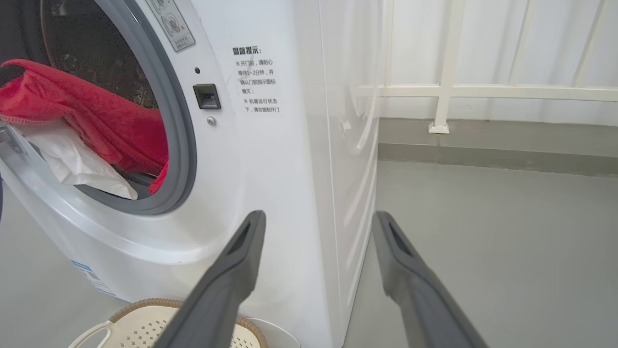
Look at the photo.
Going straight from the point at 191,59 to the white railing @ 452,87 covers 104.2 centimetres.
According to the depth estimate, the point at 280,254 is 30.7 centimetres from the camera.
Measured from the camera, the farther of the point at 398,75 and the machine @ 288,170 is the point at 398,75.
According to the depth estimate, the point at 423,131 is 113.6 centimetres from the camera.
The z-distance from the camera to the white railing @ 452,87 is 103.0 centimetres.
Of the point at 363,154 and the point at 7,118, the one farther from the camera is the point at 363,154.
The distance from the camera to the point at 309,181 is 24.1 centimetres.
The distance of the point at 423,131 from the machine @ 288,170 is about 103.8 centimetres.
